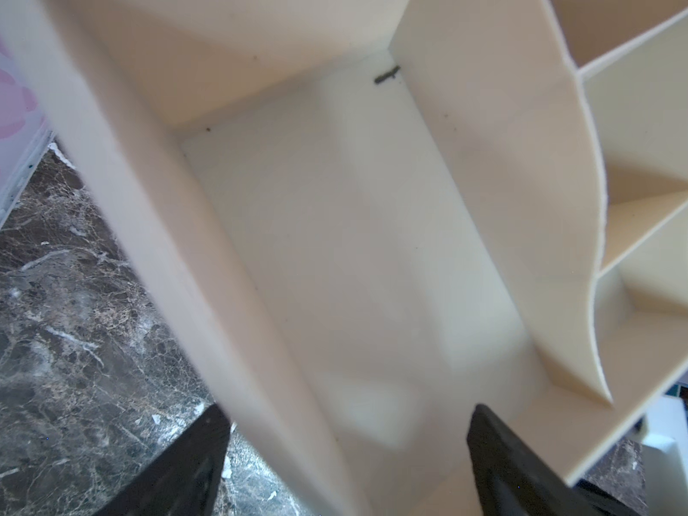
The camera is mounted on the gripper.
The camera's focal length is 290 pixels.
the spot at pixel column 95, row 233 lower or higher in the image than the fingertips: higher
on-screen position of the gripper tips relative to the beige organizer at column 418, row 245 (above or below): below
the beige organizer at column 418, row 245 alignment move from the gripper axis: right by 2.7cm and up by 4.3cm
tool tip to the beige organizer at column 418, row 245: 6.2cm
